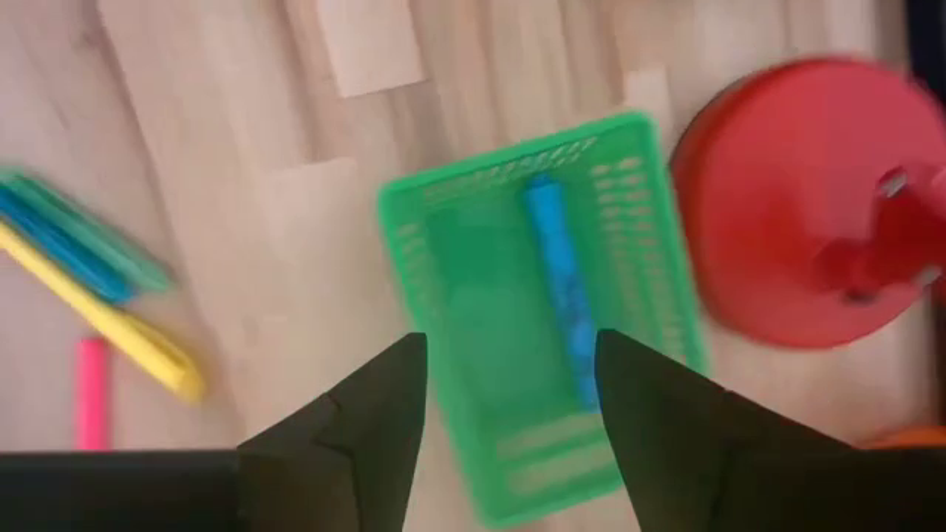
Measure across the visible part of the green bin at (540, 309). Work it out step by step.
True span ≈ 15.0 cm
Edge pixels: (509, 146), (611, 492)
Apparent span = sqrt((611 - 509)^2 + (492 - 146)^2) = 361 px
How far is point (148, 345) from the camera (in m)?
0.23
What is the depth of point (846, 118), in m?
0.23
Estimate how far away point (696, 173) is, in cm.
22.8
